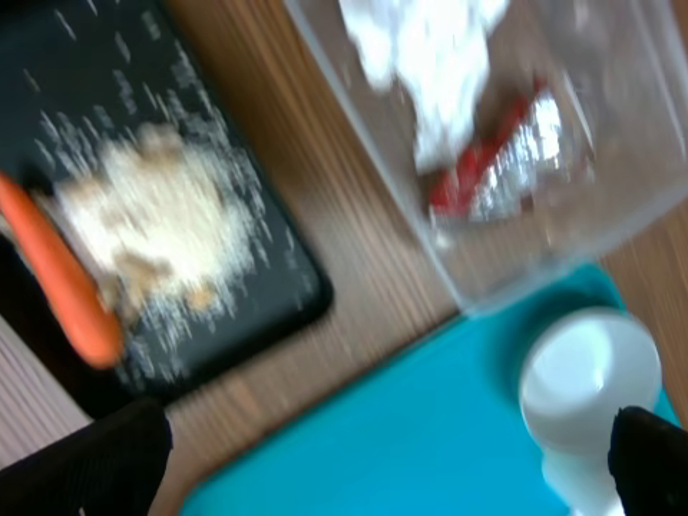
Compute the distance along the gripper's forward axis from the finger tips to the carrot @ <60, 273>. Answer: ~19.2 cm
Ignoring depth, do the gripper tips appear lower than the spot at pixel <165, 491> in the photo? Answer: No
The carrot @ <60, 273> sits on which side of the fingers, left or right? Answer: Left
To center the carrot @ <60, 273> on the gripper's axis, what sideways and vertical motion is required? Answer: 21.3 cm left and 6.7 cm down
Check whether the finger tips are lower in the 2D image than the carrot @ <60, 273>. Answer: Yes
